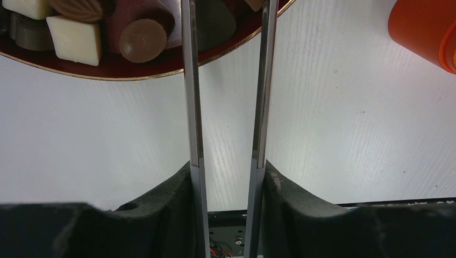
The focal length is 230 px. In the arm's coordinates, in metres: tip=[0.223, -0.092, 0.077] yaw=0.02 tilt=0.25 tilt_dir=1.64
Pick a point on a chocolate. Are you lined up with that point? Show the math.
Chocolate: pixel (86, 11)
Spot straight below the gripper: (229, 104)
Error right in the picture ≈ -0.086 m
Error up in the picture ≈ 0.080 m
Picture right, in the arm's axes = (cos(yaw), sin(yaw)) = (cos(0.02), sin(0.02)) = (1.000, 0.020)
Picture up, in the arm's axes = (-sin(yaw), cos(yaw)) = (-0.020, 1.000)
Move = error right · picture right + error up · picture up = -0.086 · (1.000, 0.020) + 0.080 · (-0.020, 1.000) = (-0.088, 0.078) m
New position = tip + move = (0.223, -0.092) + (-0.088, 0.078) = (0.135, -0.014) m
Distance to move = √((-0.088)² + 0.078²) = 0.118 m
Lined up (within 0.02 m)? 0.118 ≥ 0.02, so no
